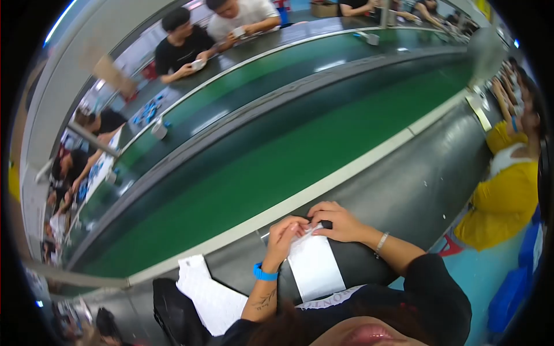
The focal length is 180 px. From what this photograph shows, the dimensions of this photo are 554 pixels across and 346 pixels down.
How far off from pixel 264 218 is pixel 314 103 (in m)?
0.38

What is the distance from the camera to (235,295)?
371mm

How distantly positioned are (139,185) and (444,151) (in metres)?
1.13

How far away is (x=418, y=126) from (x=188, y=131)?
89.6cm

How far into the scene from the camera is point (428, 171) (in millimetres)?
386

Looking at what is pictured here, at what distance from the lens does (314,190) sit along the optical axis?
0.44 meters

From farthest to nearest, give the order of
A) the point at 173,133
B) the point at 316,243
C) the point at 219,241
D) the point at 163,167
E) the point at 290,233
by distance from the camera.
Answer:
the point at 173,133 → the point at 163,167 → the point at 219,241 → the point at 316,243 → the point at 290,233

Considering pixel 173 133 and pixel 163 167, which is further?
pixel 173 133

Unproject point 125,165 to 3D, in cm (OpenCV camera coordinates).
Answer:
(-91.2, -8.1, 74.5)

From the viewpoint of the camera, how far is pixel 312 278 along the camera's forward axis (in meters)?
0.36

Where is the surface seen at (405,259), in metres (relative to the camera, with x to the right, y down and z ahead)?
(0.281, 0.181, 0.296)

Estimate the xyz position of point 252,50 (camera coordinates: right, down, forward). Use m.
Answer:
(-0.203, -0.920, 1.008)

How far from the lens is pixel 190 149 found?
568mm

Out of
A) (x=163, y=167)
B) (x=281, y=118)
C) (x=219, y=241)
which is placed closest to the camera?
(x=219, y=241)

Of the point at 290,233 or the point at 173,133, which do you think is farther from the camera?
the point at 173,133

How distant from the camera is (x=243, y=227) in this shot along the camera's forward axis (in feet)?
1.44

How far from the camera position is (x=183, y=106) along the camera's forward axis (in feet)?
2.26

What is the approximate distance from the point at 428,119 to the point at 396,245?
0.46m

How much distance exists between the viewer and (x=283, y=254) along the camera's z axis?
13.32 inches

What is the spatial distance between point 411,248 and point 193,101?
3.165 ft

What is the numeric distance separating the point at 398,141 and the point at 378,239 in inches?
11.32

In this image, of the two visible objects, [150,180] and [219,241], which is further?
[150,180]

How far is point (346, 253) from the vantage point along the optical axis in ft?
1.20
